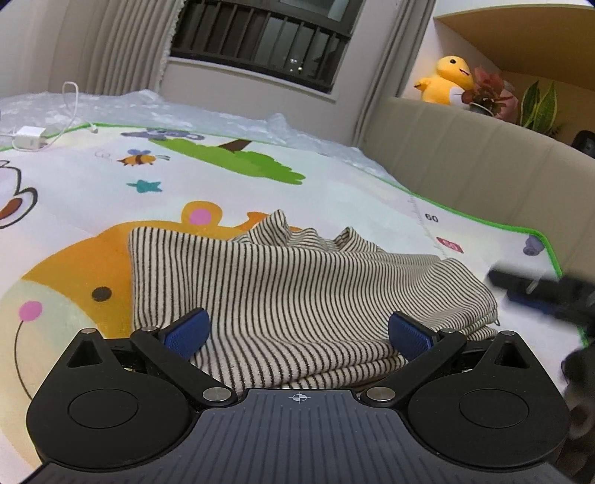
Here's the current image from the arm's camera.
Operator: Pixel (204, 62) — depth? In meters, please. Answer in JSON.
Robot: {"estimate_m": 1.587}
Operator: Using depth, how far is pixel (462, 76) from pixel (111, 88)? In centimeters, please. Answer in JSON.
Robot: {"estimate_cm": 214.1}
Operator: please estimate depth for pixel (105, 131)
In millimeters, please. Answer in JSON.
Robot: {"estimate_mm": 419}
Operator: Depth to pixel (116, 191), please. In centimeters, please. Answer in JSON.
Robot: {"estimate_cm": 24.5}
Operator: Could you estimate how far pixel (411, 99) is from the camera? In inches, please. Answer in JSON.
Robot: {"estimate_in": 37.9}
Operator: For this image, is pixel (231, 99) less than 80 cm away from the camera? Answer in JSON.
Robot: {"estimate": false}
